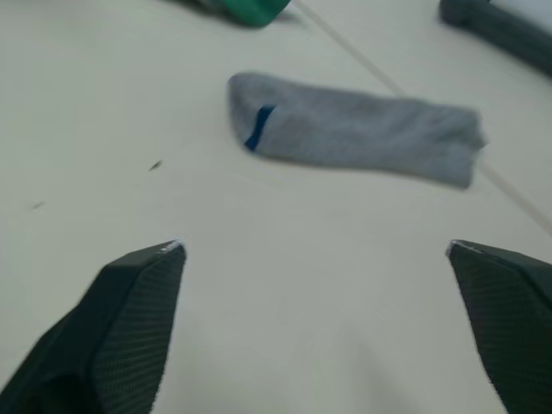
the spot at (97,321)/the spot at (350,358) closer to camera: the spot at (97,321)
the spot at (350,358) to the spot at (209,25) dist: 10.8 inches
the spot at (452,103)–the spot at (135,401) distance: 13.8 inches
